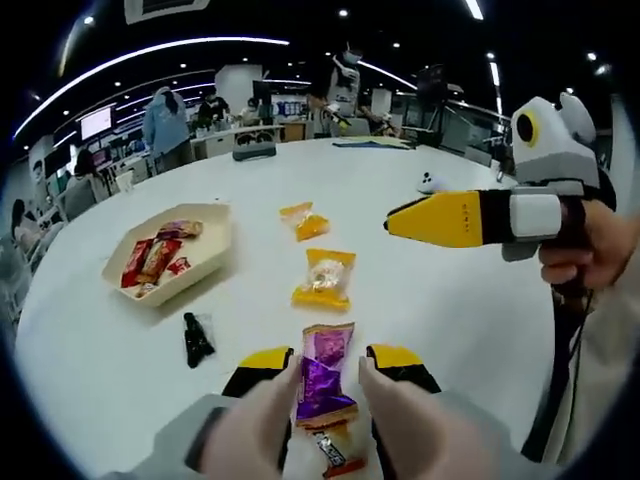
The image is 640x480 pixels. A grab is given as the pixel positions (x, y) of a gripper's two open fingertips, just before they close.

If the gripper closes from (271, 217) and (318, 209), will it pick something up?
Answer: Yes

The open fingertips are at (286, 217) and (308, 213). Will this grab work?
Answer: No

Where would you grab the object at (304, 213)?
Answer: [[275, 218], [332, 227]]

